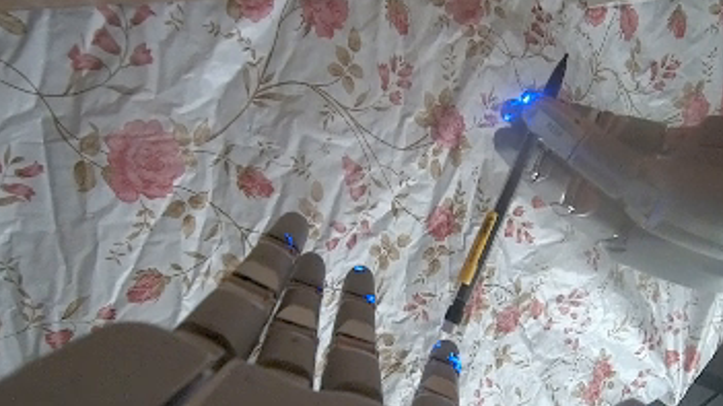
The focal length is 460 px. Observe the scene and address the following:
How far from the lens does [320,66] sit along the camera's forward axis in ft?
1.984

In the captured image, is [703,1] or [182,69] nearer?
[182,69]

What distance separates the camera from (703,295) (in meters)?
0.988

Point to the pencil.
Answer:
(501, 209)

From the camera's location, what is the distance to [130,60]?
1.731 ft

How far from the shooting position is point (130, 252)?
0.538m

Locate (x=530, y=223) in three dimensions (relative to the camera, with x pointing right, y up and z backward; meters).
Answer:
(0.273, -0.032, -0.726)

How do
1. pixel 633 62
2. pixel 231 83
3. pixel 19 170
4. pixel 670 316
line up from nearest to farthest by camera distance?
pixel 19 170, pixel 231 83, pixel 633 62, pixel 670 316

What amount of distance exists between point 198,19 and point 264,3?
0.248 feet

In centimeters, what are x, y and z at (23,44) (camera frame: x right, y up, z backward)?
(-31.1, 13.0, -49.2)

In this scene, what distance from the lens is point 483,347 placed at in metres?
0.725

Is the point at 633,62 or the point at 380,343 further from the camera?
the point at 633,62

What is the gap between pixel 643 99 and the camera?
2.871 ft

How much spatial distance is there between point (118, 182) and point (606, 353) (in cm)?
88.2

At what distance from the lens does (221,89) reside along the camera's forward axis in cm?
56.9

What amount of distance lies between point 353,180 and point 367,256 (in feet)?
0.327

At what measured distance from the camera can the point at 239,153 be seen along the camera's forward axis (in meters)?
0.581

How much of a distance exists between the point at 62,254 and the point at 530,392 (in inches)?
28.90
